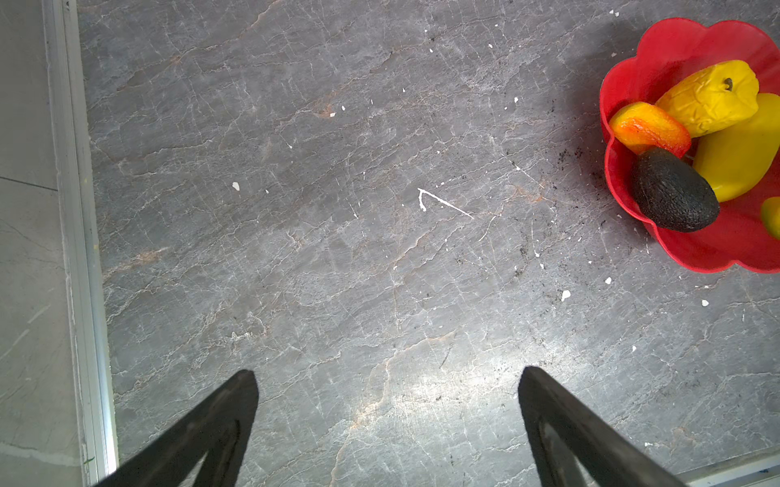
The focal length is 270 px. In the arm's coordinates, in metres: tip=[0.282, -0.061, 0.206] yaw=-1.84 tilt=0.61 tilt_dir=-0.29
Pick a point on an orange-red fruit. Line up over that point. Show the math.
Orange-red fruit: at (646, 127)
Spot straight below the gripper: (382, 312)
Error right in the picture ≈ 0.271 m
Error up in the picture ≈ 0.179 m
Picture right, in the arm's axes = (cos(yaw), sin(yaw)) = (cos(-1.84), sin(-1.84)) = (-0.266, -0.964)
Picture up, in the arm's axes = (-sin(yaw), cos(yaw)) = (0.964, -0.266)
Move = error right · picture right + error up · picture up = 0.271 · (-0.266, -0.964) + 0.179 · (0.964, -0.266) = (0.100, -0.309) m
Goal = tip + move = (0.282, -0.061) + (0.100, -0.309) = (0.382, -0.370) m
Length of the move = √(0.100² + (-0.309)²) = 0.325 m
Already lined up (within 0.02 m)? 0.325 ≥ 0.02, so no
